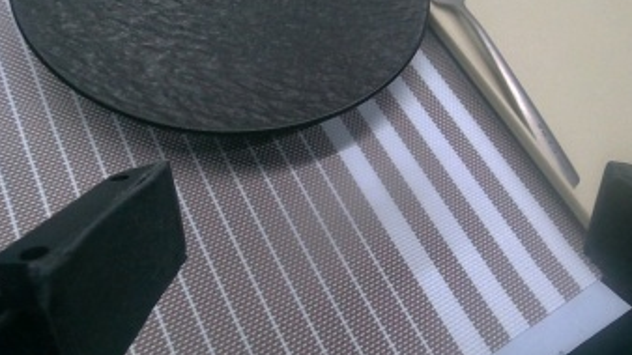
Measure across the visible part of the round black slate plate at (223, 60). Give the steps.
Actual size: about 16.7 cm
Edges: (42, 60), (408, 60)
Size in the image = 408 - 42 = 366 px
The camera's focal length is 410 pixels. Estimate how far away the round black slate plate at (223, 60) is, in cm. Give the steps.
Distance = focal length * actual size / size in the image = 410 * 16.7 / 366 = 18.7 cm
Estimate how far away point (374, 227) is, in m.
0.190
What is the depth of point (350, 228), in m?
0.188
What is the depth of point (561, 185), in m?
0.205
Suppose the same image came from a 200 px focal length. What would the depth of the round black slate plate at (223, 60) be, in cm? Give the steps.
Distance = focal length * actual size / size in the image = 200 * 16.7 / 366 = 9.1 cm
